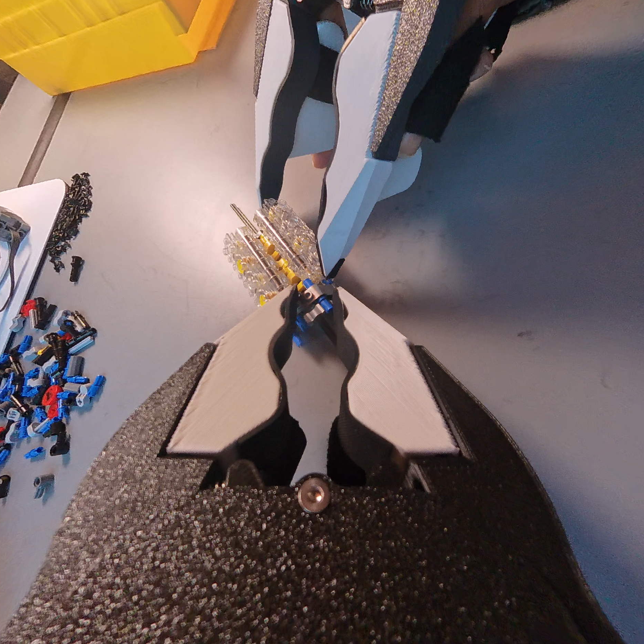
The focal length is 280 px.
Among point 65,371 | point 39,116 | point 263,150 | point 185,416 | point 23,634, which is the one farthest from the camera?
point 39,116

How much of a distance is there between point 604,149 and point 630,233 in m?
0.051

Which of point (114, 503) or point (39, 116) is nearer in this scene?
point (114, 503)

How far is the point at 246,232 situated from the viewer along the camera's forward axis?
0.185 metres

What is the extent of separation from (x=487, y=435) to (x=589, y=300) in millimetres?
114

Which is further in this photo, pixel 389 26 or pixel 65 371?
pixel 65 371

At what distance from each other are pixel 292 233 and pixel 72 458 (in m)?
0.226

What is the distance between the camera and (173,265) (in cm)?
22.3

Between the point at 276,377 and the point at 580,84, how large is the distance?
0.782ft

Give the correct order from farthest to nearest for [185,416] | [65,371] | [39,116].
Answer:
[39,116], [65,371], [185,416]

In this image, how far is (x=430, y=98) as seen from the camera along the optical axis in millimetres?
107

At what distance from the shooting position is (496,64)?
182 mm

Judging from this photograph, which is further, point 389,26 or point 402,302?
point 402,302

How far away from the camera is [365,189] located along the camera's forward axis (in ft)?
0.387

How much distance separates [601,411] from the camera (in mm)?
120

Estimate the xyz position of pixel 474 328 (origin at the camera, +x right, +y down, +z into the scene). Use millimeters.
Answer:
(78, 3, 144)

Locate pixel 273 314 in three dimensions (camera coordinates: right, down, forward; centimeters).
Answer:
(-2.0, -0.3, 11.2)

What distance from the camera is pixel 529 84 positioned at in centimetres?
17.1

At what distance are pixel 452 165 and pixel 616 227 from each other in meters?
0.088

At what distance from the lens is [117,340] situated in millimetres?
218

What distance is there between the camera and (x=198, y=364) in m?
0.086

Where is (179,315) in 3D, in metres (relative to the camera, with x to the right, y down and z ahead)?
(-0.107, -0.004, 0.206)

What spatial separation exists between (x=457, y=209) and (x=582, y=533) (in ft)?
0.529
